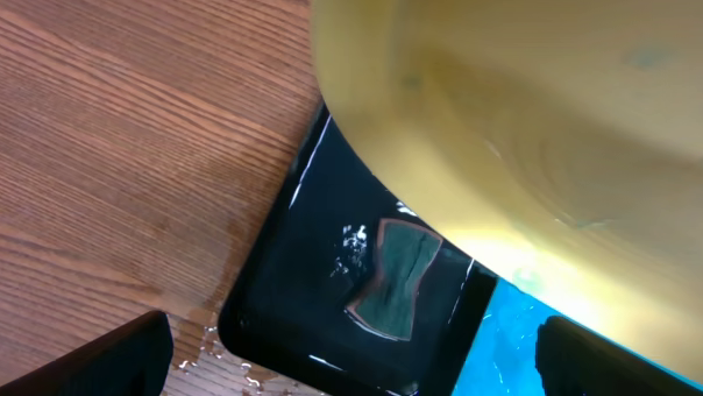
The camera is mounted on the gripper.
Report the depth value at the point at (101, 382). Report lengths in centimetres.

7.1 cm

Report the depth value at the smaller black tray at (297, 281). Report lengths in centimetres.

31.9 cm

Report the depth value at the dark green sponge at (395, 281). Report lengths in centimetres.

30.5 cm

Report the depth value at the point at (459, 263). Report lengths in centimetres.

32.8 cm

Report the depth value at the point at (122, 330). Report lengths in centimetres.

7.9 cm

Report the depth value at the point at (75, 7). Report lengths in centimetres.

32.0 cm

